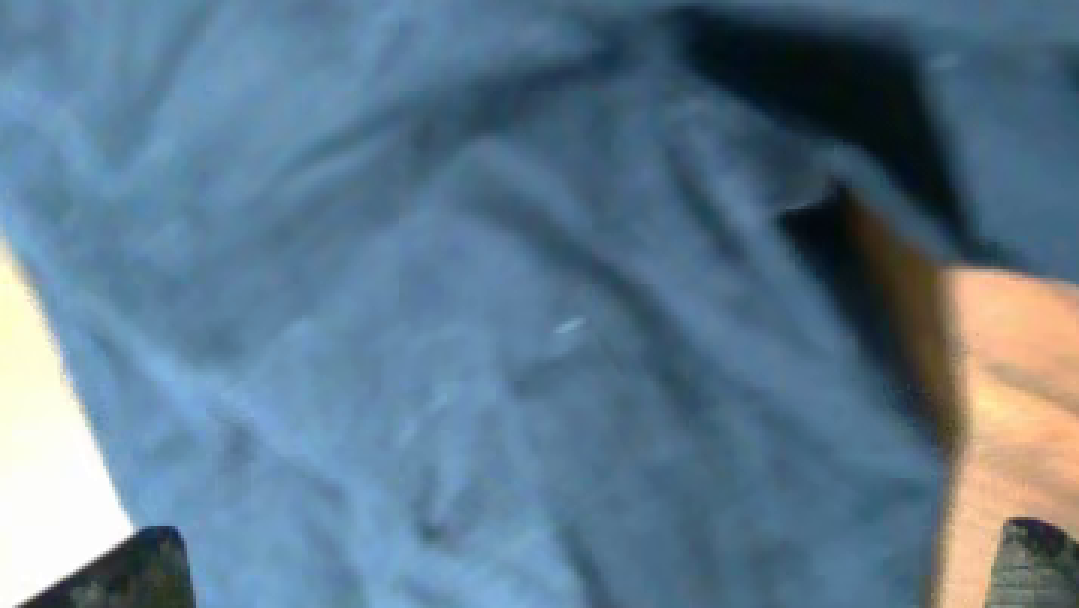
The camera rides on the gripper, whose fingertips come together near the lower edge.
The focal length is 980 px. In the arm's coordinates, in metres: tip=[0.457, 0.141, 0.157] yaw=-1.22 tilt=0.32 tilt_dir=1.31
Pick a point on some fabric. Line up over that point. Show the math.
Fabric: at (388, 16)
Spot straight below the gripper: (760, 230)
Gap right in the picture: about -0.102 m
Gap up in the picture: about 0.052 m
Picture right, in the arm's axes = (cos(yaw), sin(yaw)) = (cos(-1.22), sin(-1.22)) = (0.344, -0.939)
Picture up, in the arm's axes = (-sin(yaw), cos(yaw)) = (0.939, 0.344)
Move = gap right * picture right + gap up * picture up = -0.102 * (0.344, -0.939) + 0.052 * (0.939, 0.344) = (0.014, 0.114) m
New position = tip + move = (0.457, 0.141) + (0.014, 0.114) = (0.471, 0.255) m
Length of the move = sqrt(0.014^2 + 0.114^2) = 0.115 m
Lined up before the move (within 0.02 m)? 0.115 >= 0.02, so no
